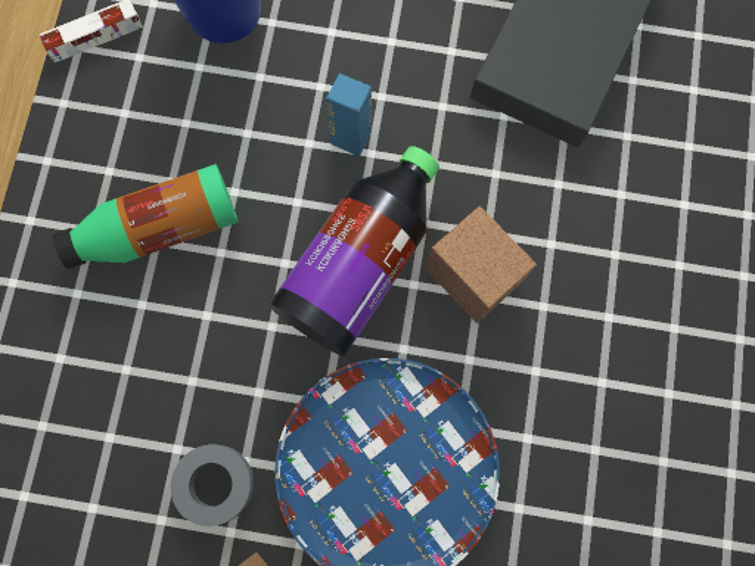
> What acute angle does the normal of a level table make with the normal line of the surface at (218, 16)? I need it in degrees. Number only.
83
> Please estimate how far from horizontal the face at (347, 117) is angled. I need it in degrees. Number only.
90
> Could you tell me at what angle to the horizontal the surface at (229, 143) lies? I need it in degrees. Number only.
0
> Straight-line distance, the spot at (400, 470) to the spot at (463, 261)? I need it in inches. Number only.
6.6
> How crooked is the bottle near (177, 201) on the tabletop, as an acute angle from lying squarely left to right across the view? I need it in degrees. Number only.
21
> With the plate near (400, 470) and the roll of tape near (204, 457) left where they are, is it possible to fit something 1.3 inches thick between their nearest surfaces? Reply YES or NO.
NO
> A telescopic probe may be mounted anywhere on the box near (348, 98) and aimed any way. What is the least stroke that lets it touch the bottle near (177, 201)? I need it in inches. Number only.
3.7
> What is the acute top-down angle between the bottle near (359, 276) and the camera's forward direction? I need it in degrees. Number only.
29
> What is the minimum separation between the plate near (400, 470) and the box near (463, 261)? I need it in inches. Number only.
2.0
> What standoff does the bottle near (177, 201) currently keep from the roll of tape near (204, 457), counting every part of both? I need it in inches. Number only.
6.1
